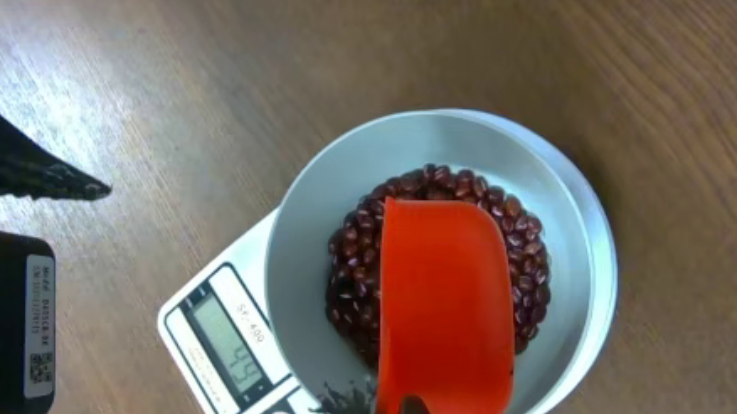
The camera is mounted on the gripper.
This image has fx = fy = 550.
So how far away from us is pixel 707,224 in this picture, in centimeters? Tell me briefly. The estimated depth of pixel 707,224 from the camera is 24.7 centimeters.
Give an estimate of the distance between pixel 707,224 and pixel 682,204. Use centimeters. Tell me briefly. The direct distance between pixel 707,224 and pixel 682,204 works out to 1.4 centimeters.
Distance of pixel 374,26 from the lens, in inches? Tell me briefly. Relative to the camera, pixel 374,26 sits at a depth of 12.1 inches.
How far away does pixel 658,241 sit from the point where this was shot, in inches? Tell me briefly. The depth of pixel 658,241 is 9.9 inches.
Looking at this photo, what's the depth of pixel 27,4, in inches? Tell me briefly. The estimated depth of pixel 27,4 from the camera is 14.9 inches.
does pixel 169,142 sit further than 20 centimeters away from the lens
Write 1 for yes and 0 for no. 1
